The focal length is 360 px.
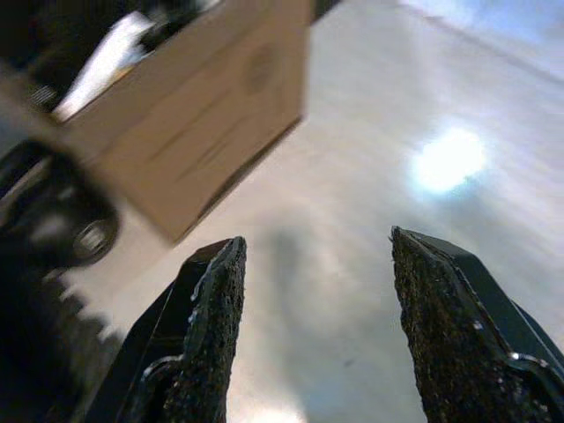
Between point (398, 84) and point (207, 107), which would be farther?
point (398, 84)

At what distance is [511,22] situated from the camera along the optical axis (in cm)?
91.3

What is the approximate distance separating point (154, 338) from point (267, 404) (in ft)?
1.803

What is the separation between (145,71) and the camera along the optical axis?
1.170ft

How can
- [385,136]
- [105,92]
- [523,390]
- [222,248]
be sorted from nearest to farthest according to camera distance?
[523,390] → [222,248] → [105,92] → [385,136]

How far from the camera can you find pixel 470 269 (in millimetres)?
74

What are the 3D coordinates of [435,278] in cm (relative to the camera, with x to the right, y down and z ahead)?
(3.3, 1.4, 7.7)

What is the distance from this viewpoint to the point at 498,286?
0.230 ft

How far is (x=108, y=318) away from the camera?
2.114 feet

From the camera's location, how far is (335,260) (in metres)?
0.652

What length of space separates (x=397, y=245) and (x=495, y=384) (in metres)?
0.054

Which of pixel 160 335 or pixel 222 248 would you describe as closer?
pixel 160 335

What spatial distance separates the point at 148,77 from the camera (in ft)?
1.193

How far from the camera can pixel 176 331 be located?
65 mm

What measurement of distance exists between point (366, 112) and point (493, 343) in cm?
81.5

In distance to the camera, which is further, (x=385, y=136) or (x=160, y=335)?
(x=385, y=136)

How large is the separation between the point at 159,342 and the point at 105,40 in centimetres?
45.1

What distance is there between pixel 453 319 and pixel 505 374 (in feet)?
0.041

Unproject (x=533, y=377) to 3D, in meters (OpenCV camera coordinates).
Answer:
(0.039, 0.026, 0.056)

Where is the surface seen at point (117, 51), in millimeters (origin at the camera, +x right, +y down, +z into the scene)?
(-177, -170, 382)

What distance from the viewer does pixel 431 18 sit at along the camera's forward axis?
0.925m

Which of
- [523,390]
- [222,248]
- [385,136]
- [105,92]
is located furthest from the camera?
[385,136]

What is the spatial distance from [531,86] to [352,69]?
16.45 inches
